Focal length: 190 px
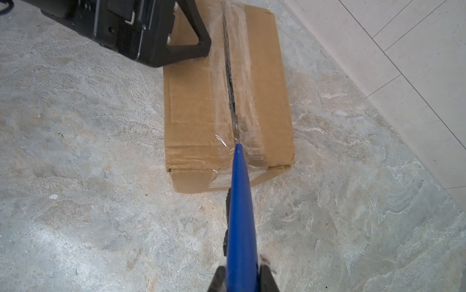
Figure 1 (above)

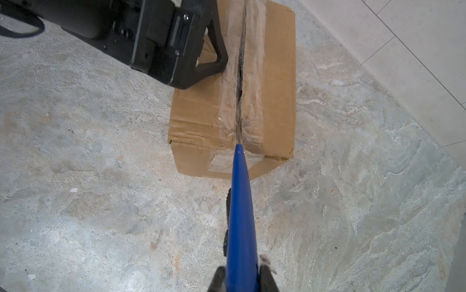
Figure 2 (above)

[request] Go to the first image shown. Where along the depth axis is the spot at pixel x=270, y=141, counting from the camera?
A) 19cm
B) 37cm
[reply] A) 19cm
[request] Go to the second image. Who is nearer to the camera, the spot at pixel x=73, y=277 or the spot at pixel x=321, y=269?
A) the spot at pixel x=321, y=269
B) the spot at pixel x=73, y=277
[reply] B) the spot at pixel x=73, y=277
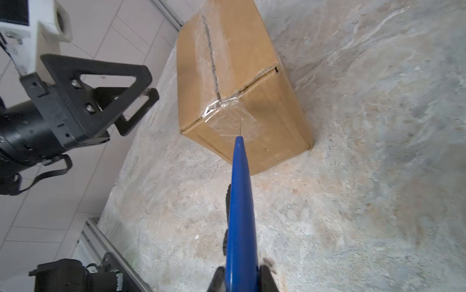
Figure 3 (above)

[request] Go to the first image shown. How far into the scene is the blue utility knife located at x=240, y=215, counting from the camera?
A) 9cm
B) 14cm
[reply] A) 9cm
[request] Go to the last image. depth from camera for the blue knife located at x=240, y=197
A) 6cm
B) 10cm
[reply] B) 10cm
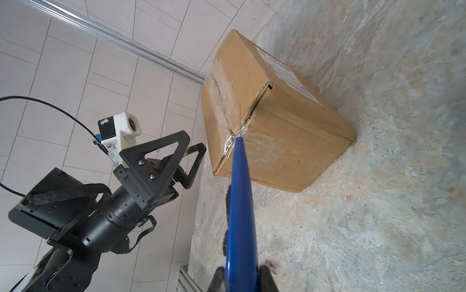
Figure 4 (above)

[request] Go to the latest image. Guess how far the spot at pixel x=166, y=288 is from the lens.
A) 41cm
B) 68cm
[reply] B) 68cm
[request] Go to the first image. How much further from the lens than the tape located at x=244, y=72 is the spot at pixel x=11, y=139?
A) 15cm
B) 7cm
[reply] B) 7cm
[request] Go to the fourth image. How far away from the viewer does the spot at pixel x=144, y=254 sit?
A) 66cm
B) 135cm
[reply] A) 66cm
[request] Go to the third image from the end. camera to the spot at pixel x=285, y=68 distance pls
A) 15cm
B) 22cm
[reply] B) 22cm
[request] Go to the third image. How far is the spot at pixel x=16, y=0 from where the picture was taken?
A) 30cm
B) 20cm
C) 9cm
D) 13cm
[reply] B) 20cm
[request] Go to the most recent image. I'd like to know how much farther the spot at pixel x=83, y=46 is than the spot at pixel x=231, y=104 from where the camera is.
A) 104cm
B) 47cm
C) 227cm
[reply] B) 47cm
